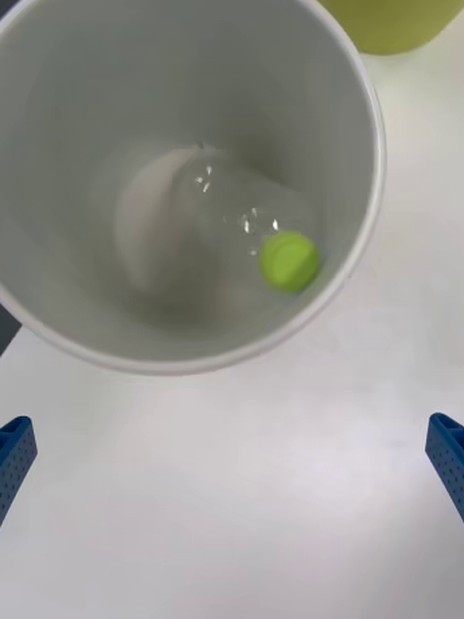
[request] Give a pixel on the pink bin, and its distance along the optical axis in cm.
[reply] No pink bin in view, so I can't say.
[request] please estimate depth for the spot at x=41, y=8
[reply] 24.3 cm, roughly.
[request] Where in the image do you see the gray bin, and how far from the camera (in cm)?
[reply] x=62, y=51, 26.9 cm
